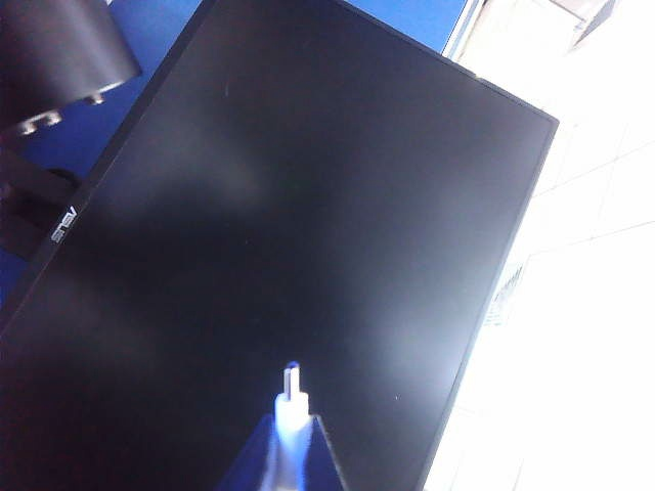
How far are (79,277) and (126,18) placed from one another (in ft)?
1.147

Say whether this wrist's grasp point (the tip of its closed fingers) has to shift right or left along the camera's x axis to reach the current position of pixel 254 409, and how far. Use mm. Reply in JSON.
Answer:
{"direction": "left", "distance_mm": 55}

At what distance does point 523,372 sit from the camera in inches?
100.00

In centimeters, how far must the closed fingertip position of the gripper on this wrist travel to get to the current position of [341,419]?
30.3

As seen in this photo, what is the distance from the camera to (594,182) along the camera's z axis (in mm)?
2761

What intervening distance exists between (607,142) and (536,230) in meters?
0.665

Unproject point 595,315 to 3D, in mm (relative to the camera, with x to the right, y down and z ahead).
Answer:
(1261, 345, 2255)

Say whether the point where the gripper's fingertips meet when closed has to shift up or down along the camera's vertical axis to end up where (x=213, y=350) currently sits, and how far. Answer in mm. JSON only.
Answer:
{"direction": "down", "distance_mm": 49}

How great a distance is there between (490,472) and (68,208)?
2565mm

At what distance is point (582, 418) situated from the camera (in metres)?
2.022

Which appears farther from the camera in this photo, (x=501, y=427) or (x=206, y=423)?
(x=501, y=427)

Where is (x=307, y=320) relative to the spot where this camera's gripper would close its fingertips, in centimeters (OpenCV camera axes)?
(-1.3, 2.7, 29.5)

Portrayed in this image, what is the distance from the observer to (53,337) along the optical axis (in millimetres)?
368

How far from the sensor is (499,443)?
244.6 cm

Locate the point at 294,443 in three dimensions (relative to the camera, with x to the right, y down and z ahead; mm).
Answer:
(-7, 38, 89)

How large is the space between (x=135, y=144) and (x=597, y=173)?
116.06 inches

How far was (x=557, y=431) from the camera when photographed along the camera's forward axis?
2.122 meters

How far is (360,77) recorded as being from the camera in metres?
0.434

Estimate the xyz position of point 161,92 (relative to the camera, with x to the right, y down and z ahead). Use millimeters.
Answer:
(-153, -135, 416)

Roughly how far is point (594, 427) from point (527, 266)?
1230 mm

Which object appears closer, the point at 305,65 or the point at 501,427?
the point at 305,65

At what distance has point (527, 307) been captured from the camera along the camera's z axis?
109.73 inches

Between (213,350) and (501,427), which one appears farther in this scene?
(501,427)

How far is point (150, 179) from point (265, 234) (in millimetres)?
109

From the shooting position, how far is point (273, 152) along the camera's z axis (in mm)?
414
